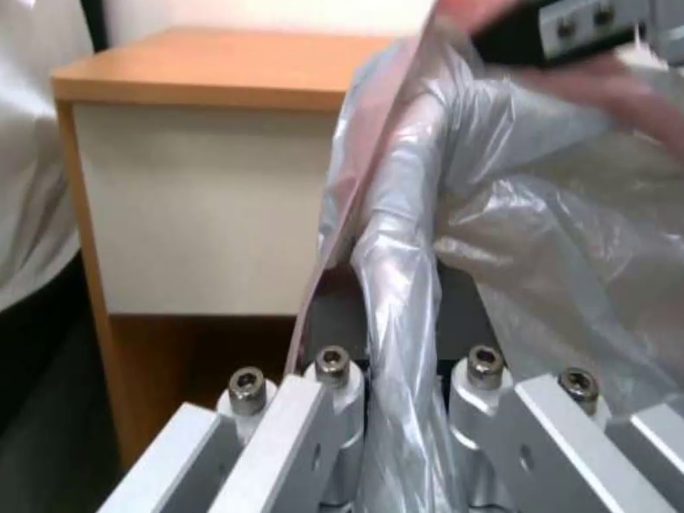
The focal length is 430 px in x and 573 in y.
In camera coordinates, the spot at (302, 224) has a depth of 36.5cm.
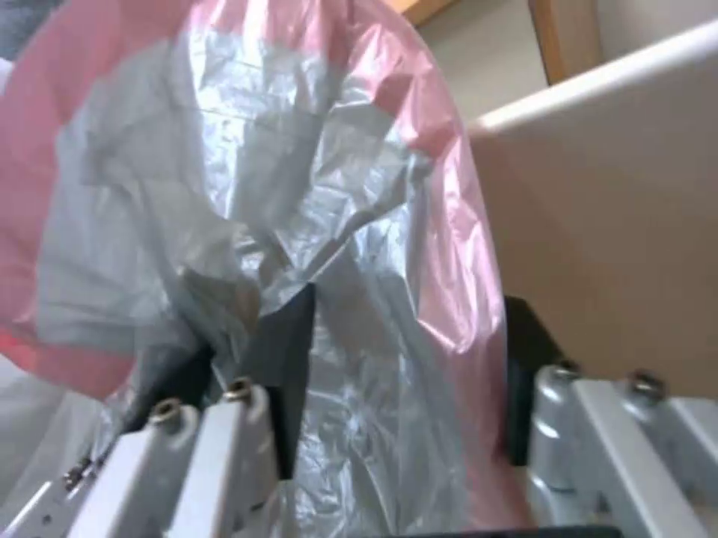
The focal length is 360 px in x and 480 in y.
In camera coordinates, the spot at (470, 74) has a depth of 30.8cm.
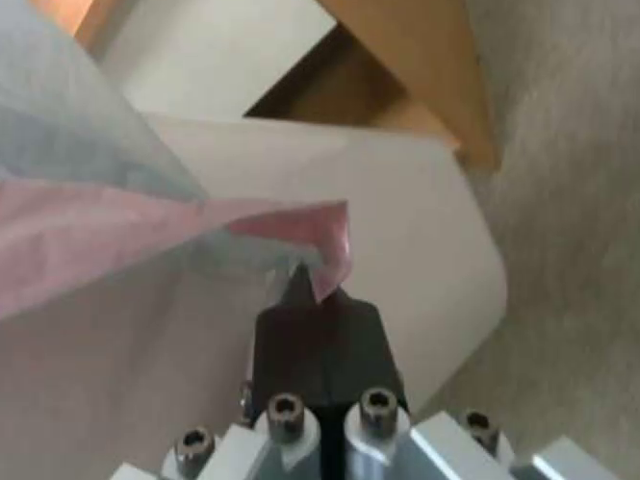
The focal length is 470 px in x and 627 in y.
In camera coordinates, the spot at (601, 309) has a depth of 47.4cm.
